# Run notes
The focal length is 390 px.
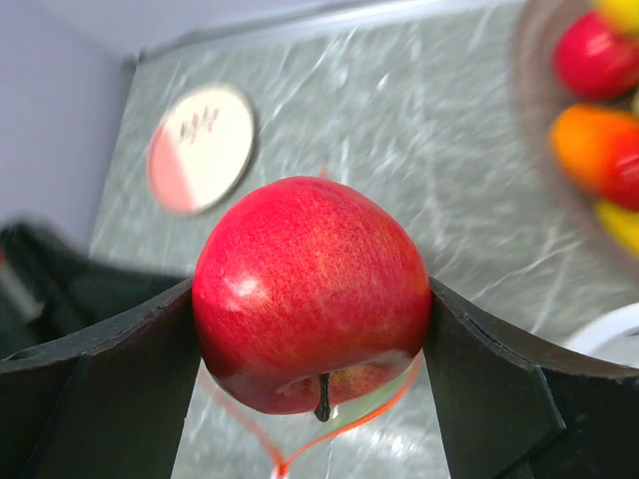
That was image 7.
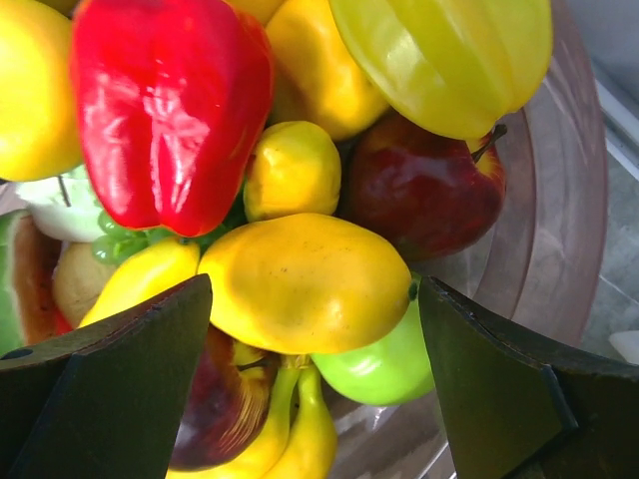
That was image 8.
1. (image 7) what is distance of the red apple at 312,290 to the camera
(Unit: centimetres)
10.4
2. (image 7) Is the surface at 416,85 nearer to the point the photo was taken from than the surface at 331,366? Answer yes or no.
no
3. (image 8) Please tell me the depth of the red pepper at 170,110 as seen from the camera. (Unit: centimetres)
13.1
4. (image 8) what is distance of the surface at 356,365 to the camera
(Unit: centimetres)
19.0
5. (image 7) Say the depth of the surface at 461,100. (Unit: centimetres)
45.8
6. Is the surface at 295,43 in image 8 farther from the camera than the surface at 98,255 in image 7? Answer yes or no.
no
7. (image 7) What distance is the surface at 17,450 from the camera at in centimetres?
6.1
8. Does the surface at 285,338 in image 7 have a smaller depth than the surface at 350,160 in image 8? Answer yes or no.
yes
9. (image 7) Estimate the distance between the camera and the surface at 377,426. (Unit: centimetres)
41.8
